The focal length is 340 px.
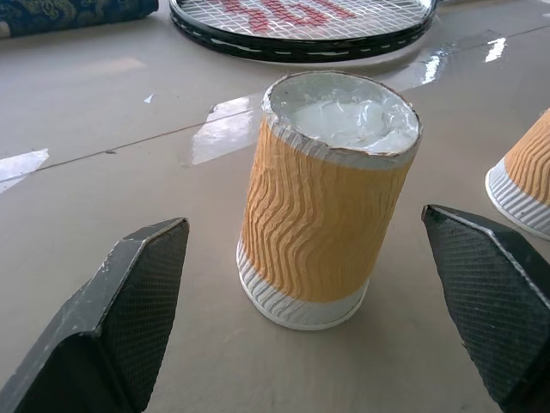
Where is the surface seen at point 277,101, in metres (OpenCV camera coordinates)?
(0.001, -0.037, 0.115)

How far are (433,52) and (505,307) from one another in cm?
41.7

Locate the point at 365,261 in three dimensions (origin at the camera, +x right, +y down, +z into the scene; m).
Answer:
(0.035, 0.020, 0.129)

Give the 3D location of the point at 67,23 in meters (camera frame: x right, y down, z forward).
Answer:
(-0.211, -0.189, 0.341)

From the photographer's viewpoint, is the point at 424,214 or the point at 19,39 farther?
the point at 19,39

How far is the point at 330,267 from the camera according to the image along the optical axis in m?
0.123

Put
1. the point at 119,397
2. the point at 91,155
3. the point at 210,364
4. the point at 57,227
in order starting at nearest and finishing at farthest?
the point at 119,397 → the point at 210,364 → the point at 57,227 → the point at 91,155

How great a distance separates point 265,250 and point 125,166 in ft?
0.435

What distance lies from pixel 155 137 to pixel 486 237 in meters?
0.224

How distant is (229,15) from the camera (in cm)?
39.0

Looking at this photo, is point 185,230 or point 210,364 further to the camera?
point 210,364

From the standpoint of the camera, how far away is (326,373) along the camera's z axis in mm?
128

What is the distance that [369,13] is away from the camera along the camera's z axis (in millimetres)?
441

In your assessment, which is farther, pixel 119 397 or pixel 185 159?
pixel 185 159

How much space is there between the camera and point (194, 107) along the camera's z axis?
0.280m

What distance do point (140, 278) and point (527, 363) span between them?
7.5 cm

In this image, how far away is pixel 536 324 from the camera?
59mm

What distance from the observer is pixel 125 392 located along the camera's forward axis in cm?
6.4

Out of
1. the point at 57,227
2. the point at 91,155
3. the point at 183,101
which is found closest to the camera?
the point at 57,227

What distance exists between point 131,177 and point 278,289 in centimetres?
12.7

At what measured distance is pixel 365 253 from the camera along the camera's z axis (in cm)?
12.5

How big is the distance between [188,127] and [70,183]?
0.093 meters

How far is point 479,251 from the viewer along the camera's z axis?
7.5cm
